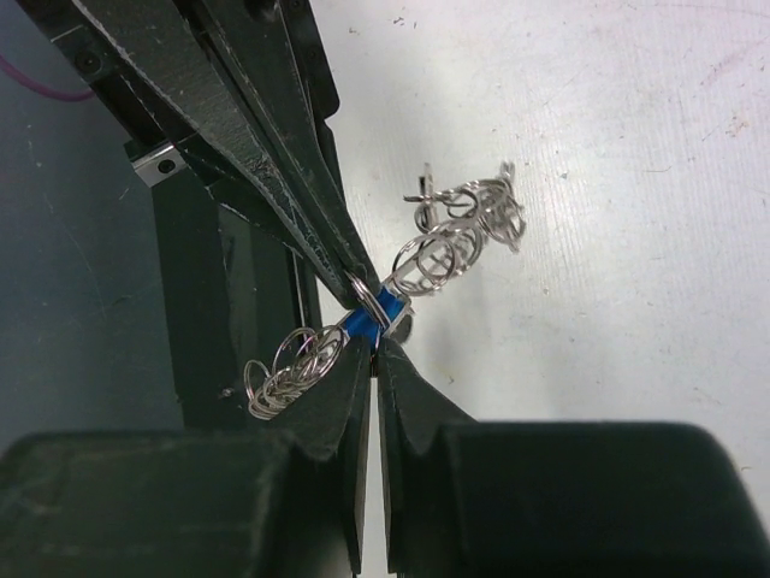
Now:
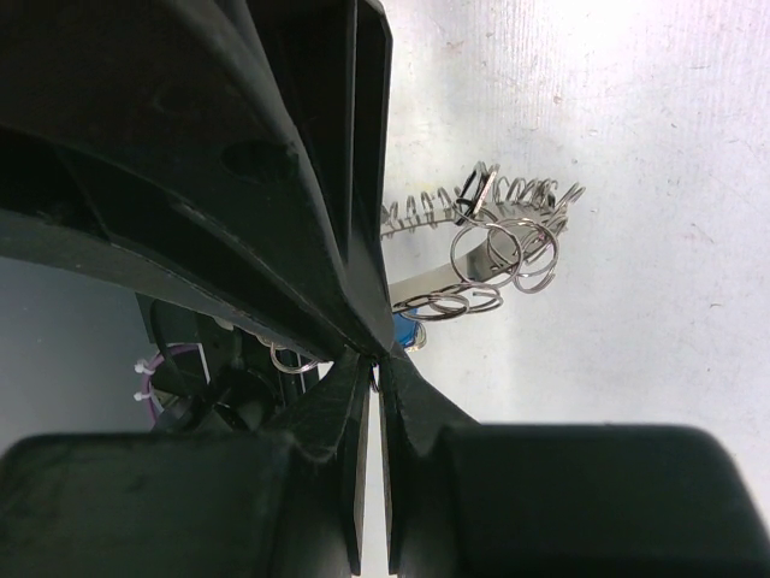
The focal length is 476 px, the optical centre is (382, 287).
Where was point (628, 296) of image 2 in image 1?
hidden
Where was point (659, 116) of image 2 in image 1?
[636, 297]
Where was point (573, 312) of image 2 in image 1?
hidden
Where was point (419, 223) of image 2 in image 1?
hidden
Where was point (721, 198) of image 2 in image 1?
[713, 361]
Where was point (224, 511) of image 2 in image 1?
on the gripper
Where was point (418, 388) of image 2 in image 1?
on the gripper
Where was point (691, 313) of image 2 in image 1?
hidden
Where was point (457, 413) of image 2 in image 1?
on the gripper
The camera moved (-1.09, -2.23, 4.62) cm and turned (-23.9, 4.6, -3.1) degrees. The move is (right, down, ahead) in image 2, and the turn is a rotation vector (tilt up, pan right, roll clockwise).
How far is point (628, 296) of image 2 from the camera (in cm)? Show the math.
In image 1: hidden, so can't triangulate
Depth ~ 35.5 cm
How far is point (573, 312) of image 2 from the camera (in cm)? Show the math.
In image 1: hidden, so can't triangulate
Depth ~ 36.7 cm
